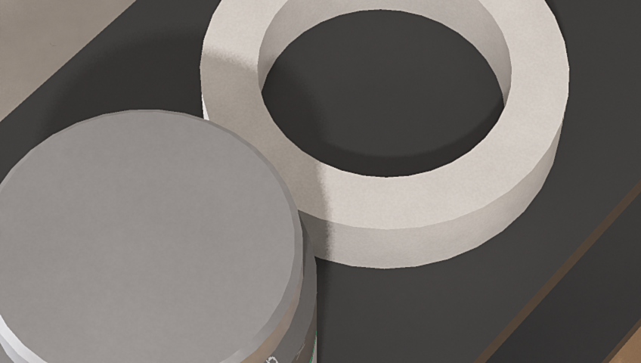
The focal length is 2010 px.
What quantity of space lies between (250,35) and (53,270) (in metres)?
0.145

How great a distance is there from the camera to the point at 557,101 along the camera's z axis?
595 millimetres

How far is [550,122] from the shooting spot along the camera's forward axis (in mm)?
592

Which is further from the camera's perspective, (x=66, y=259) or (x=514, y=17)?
(x=514, y=17)

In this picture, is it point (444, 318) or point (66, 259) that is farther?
point (444, 318)

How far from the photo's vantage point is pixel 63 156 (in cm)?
50.1

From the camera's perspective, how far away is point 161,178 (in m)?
0.498

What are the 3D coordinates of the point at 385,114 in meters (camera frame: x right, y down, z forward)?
(0.020, -0.021, 0.621)

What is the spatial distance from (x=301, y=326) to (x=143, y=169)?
5.5 cm

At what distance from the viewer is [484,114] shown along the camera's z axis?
62.2cm

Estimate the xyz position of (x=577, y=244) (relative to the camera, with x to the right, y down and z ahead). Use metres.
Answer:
(0.076, 0.019, 0.599)

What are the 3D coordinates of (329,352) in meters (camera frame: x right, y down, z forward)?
(0.003, 0.049, 0.581)

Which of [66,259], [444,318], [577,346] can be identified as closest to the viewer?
[66,259]

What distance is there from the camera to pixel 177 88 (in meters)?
0.626

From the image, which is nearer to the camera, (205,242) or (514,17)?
(205,242)

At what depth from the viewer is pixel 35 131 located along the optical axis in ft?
2.027

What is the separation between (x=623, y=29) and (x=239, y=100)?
13.0 centimetres

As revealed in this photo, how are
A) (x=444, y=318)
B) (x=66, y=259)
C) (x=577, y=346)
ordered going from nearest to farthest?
(x=66, y=259) < (x=444, y=318) < (x=577, y=346)

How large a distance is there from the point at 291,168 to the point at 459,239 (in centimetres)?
5.4

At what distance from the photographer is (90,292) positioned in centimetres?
48.2

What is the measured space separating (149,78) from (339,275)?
91 millimetres

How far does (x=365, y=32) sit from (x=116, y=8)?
172.8 cm

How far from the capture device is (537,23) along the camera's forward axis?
610 mm
